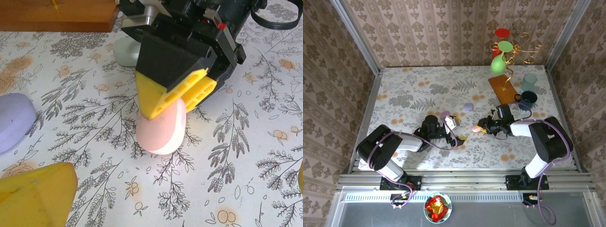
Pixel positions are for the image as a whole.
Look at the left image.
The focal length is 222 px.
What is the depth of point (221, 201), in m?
0.173
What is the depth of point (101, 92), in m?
0.256
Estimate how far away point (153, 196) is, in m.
0.174
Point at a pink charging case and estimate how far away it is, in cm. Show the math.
Pixel: (161, 131)
Opposite edges: (137, 140), (185, 121)
Apparent size = sqrt((185 - 137)**2 + (140 - 121)**2) = 52 px
Real size ~ 4.4 cm
Depth = focal length * real size / apparent size = 222 * 4.4 / 52 = 18.8 cm
